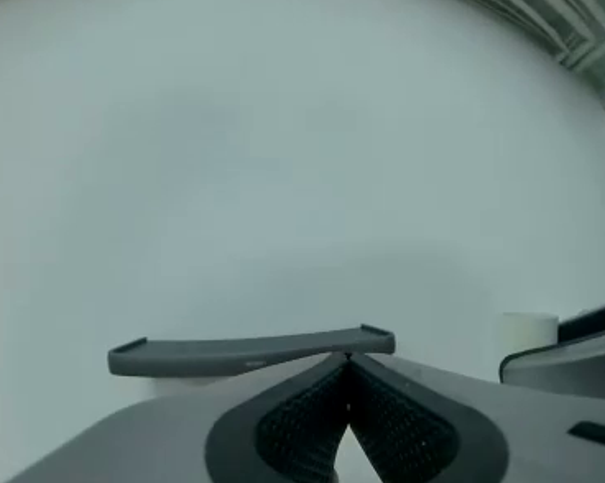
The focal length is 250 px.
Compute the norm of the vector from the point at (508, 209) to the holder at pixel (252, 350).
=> 54.4 cm
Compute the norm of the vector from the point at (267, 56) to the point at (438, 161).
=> 40.1 cm
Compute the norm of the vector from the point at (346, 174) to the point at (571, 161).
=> 91.2 cm
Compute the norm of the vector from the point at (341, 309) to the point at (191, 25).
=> 66.8 cm
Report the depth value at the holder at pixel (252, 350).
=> 22.3 cm
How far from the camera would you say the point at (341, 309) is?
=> 32.1 cm
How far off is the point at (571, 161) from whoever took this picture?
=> 54.8 cm
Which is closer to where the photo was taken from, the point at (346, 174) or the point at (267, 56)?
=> The point at (346, 174)
